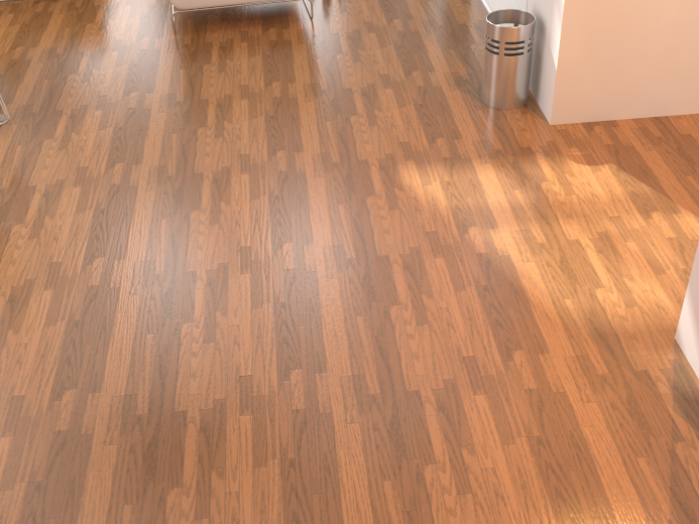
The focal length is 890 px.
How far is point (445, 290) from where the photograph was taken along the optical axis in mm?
3523

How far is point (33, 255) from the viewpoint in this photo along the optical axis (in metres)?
3.81

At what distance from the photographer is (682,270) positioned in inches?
141

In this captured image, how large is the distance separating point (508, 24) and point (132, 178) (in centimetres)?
245

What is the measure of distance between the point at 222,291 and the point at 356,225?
27.6 inches

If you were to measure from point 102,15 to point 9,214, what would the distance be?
2.44 m

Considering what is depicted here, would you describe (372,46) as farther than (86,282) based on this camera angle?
Yes

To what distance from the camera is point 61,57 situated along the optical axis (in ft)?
18.0

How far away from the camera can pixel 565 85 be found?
4.46m

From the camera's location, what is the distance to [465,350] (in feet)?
10.6

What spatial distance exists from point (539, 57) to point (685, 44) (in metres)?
0.71

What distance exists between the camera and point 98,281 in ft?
12.0

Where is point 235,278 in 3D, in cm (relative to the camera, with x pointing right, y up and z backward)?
(-46, -7, -363)

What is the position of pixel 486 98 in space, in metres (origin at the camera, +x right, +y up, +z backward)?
(0.72, 0.87, -4.76)

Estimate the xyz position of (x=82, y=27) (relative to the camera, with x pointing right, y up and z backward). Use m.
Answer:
(-1.76, 1.54, -5.88)

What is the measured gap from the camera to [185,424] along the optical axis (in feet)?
9.80

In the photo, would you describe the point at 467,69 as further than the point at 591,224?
Yes

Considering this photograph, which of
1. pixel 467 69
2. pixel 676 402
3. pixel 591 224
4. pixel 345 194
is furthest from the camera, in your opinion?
pixel 467 69

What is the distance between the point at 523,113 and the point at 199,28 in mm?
2297

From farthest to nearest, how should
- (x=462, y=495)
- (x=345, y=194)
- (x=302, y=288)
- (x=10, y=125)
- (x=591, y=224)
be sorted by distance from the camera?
(x=10, y=125), (x=345, y=194), (x=591, y=224), (x=302, y=288), (x=462, y=495)

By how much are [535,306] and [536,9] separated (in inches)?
76.7

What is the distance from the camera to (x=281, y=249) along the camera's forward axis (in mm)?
3784

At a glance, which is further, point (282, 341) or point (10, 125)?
point (10, 125)
